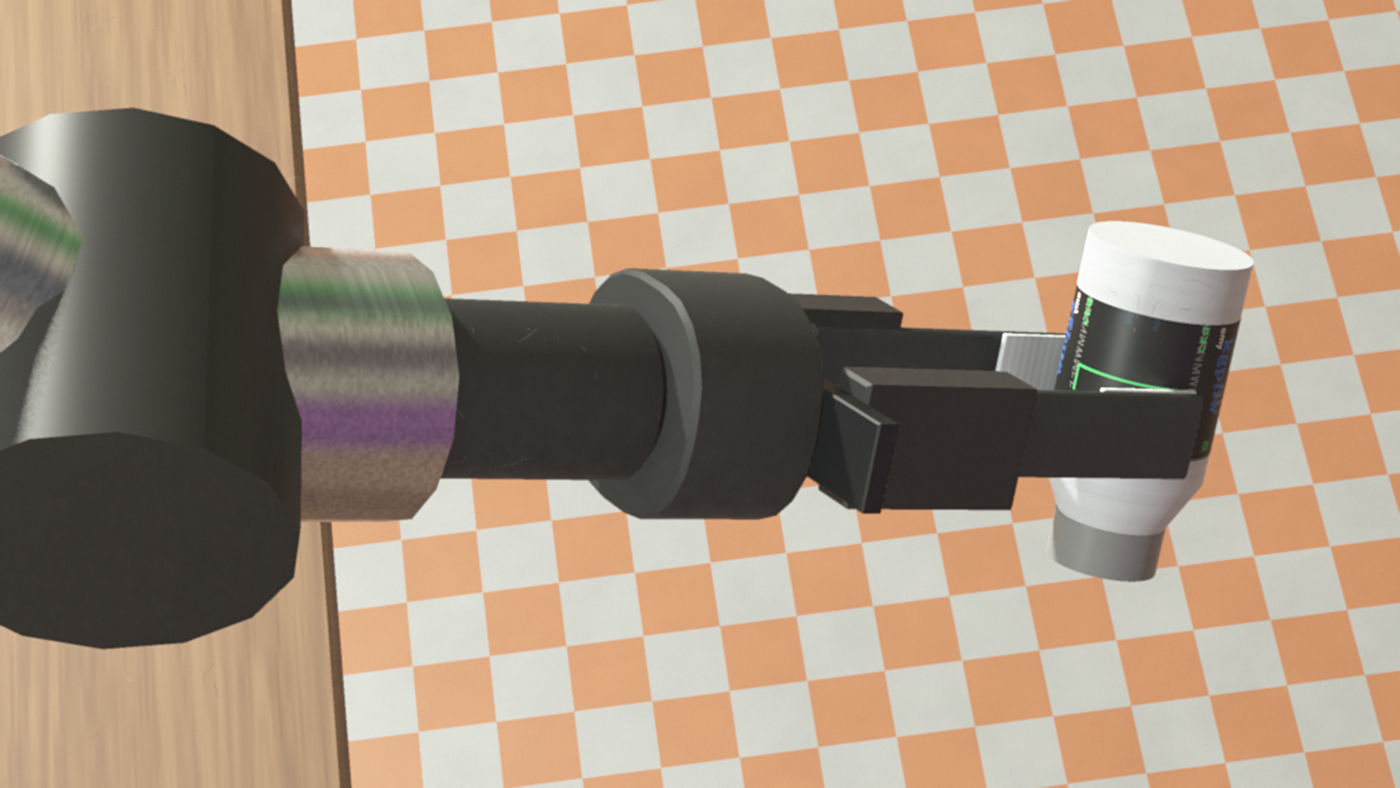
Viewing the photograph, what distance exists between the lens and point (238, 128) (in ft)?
5.11

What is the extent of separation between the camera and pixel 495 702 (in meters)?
2.37

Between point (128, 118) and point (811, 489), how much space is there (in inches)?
64.21

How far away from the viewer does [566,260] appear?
2580 millimetres

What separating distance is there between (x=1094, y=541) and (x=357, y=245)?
164.8cm

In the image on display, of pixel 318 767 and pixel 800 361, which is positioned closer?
pixel 800 361

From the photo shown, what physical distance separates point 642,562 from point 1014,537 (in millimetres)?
241

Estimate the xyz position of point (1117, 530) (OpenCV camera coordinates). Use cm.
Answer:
(11.0, 3.6, 99.0)

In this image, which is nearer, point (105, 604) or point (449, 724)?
point (105, 604)

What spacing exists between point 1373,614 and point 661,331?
1.54m

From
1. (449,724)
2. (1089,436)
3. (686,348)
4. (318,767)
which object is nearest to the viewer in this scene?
(686,348)

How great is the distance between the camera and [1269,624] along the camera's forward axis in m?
2.37

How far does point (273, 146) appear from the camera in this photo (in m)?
1.55

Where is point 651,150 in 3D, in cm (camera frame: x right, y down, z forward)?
(-3.4, -17.1, 263.5)

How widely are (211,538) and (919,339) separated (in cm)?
23.6

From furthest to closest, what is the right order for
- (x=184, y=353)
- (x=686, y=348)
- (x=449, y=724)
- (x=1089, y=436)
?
(x=449, y=724)
(x=1089, y=436)
(x=686, y=348)
(x=184, y=353)

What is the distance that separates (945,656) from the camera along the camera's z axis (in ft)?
7.78

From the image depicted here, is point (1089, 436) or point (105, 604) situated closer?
point (105, 604)

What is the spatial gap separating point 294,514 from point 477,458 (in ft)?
0.24

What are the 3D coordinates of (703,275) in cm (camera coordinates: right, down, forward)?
(0.1, -2.9, 92.3)

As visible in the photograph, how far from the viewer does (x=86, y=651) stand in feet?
4.61

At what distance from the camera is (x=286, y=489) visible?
2.680ft

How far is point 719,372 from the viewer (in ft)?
2.93
